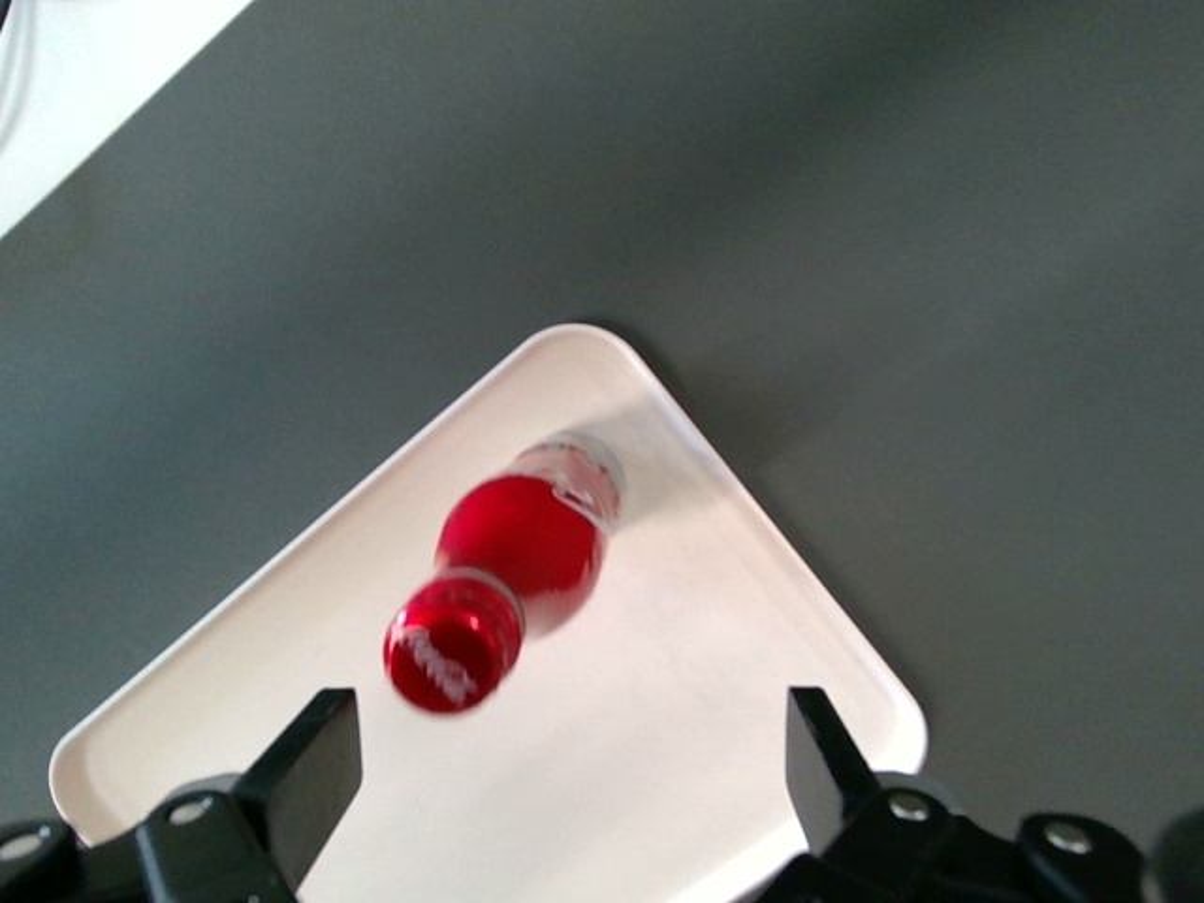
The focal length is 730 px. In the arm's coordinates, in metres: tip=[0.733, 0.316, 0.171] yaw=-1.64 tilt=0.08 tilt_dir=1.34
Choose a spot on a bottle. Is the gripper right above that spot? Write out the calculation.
Bottle: at (520, 546)
Where the gripper would land: (620, 524)
Error right in the image ≈ -0.020 m
Error up in the image ≈ 0.020 m (as if seen from straight overhead; perspective puts the point's pixel below the landing spot)
Image right, in the arm's axes = (cos(yaw), sin(yaw)) = (cos(-1.64), sin(-1.64)) = (-0.069, -0.998)
Image up, in the arm's axes = (-sin(yaw), cos(yaw)) = (0.998, -0.069)
Move = error right × image right + error up × image up = -0.020 × (-0.069, -0.998) + 0.020 × (0.998, -0.069) = (0.021, 0.019) m
Goal = tip + move = (0.733, 0.316) + (0.021, 0.019) = (0.754, 0.335) m
Distance to move = √(0.021² + 0.019²) = 0.028 m
Lined up (within 0.02 m)? 0.028 ≥ 0.02, so no
